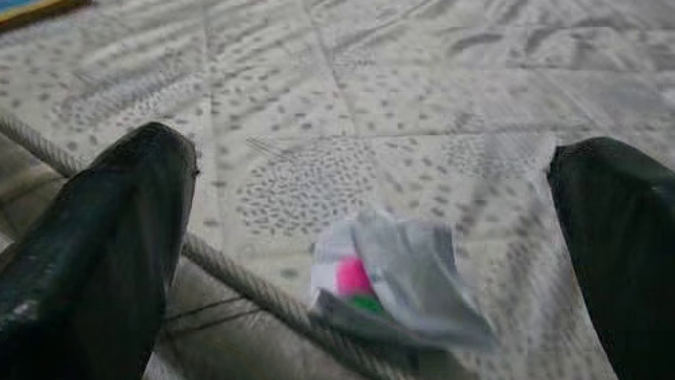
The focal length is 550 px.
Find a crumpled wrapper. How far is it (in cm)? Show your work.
Location: (399, 279)
Opposite edges: (394, 342), (416, 220)
Apparent span = √((416 − 394)² + (342 − 220)²) = 124 px
True span ≈ 5.5 cm
Depth = focal length × true span / apparent span = 550 × 5.5 / 124 = 24.4 cm
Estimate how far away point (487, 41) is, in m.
0.535
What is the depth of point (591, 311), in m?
0.091
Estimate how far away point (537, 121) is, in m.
0.424
